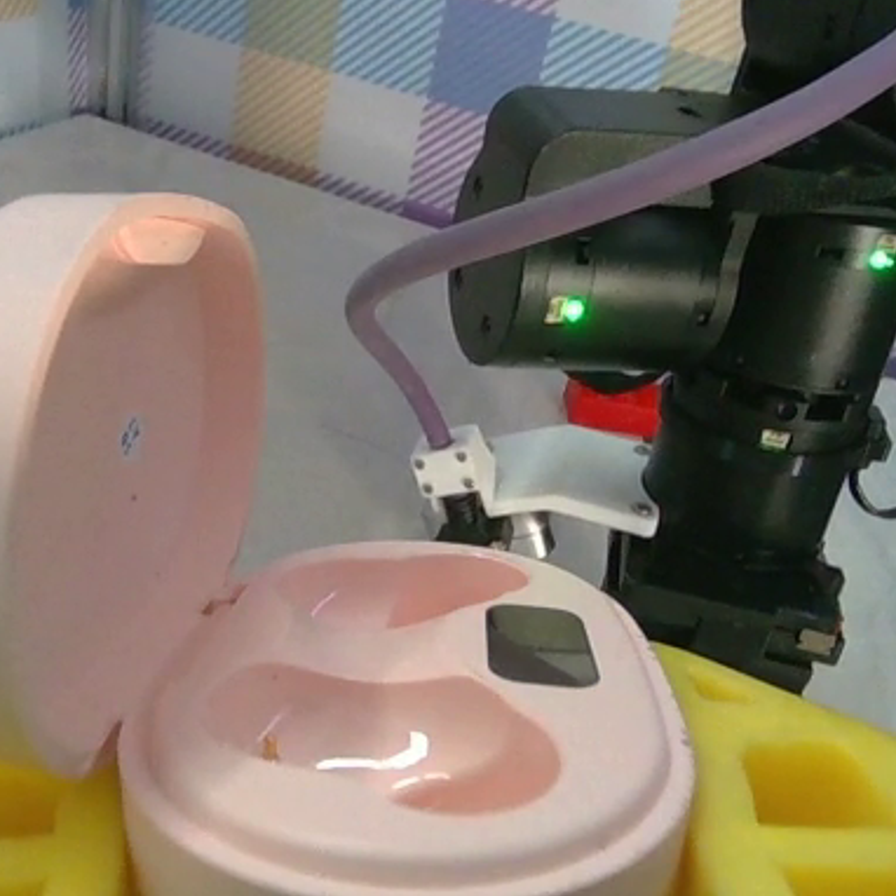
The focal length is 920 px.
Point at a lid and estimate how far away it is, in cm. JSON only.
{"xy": [66, 474], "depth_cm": 6.3}
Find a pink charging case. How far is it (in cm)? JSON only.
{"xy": [442, 721], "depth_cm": 6.5}
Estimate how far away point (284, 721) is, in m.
0.064
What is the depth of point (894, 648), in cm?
40.2
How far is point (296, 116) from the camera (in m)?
0.815
